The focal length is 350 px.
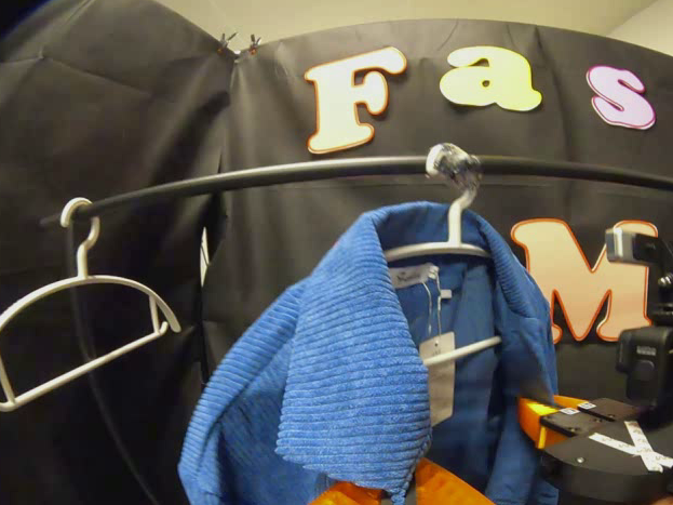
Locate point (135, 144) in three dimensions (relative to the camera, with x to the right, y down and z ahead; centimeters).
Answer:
(-42.4, -26.3, 59.7)

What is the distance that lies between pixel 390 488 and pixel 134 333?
70.3 centimetres

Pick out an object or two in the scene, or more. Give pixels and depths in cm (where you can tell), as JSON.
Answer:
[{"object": "curved dark stand tube", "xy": [108, 422]}, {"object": "blue ribbed sweater", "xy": [345, 380], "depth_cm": 11.2}, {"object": "empty white hanger", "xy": [64, 336]}, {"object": "dark rail", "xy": [312, 171], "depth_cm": 26.5}]

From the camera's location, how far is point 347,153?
2.548 feet

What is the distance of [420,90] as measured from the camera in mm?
720

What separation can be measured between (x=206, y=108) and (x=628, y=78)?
111.3 cm

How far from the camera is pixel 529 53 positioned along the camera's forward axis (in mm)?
637

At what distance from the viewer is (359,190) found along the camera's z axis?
77.5cm

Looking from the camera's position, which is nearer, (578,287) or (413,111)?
(578,287)

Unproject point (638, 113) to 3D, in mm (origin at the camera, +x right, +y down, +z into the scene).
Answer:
(716, -448, 550)

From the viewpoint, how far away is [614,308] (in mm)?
544

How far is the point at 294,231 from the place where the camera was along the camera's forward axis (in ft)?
2.652

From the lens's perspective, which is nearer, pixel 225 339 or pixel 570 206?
pixel 570 206

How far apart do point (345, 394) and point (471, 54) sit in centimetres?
89.3

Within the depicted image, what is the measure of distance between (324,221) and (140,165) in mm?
443

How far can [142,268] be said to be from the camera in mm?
646

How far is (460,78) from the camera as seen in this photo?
0.680m
